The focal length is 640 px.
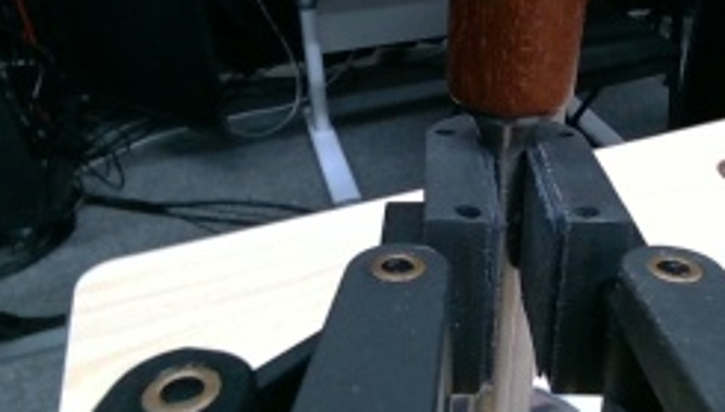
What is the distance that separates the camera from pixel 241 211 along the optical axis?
164.8 cm

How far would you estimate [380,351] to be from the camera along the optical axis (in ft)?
0.21

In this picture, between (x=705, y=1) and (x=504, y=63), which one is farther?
(x=705, y=1)

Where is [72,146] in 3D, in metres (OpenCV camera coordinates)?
(-0.762, -0.162, 1.833)

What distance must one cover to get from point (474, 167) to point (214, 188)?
169.8cm

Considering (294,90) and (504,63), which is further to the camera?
(294,90)

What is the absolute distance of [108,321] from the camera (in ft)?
1.51

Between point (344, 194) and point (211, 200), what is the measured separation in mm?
341

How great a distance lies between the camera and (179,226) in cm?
161.5

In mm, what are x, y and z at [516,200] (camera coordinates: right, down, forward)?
(24, -1, 99)

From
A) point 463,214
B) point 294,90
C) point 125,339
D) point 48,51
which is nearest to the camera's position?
point 463,214

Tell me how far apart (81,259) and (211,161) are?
0.44m

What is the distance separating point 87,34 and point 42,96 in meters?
0.21

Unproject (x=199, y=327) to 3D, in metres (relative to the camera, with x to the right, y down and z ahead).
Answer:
(-0.105, 0.079, 0.448)

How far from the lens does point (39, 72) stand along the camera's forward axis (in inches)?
72.31

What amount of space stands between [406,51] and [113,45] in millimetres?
951

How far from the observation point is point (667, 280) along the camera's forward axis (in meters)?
0.07

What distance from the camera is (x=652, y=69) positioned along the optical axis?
4.371 ft

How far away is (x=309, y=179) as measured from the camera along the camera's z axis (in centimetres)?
173.9

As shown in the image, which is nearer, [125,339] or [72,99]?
[125,339]

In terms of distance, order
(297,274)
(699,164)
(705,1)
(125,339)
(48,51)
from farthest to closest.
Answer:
(48,51) → (705,1) → (699,164) → (297,274) → (125,339)

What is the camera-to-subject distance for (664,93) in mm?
2022

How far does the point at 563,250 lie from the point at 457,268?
0.045ft
